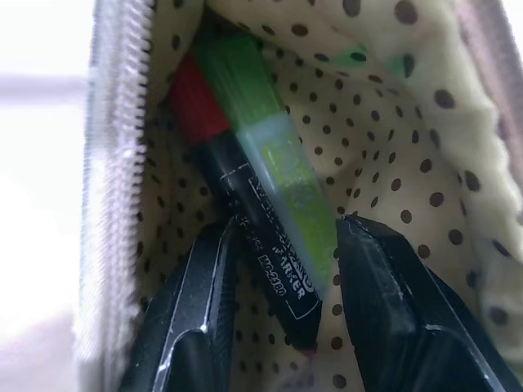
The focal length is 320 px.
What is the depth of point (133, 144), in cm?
6.0
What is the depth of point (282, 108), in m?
0.107
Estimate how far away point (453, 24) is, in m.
0.053
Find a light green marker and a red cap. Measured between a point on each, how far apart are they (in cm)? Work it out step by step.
Light green marker: pixel (270, 147), depth: about 10.7 cm
Red cap: pixel (196, 102), depth: about 10.4 cm
Difference in the image plane: about 2.8 cm
Depth difference = 10.7 - 10.4 = 0.3 cm
Distance = sqrt(difference in the image plane^2 + depth difference^2) = sqrt(2.8^2 + 0.3^2) = 2.8 cm
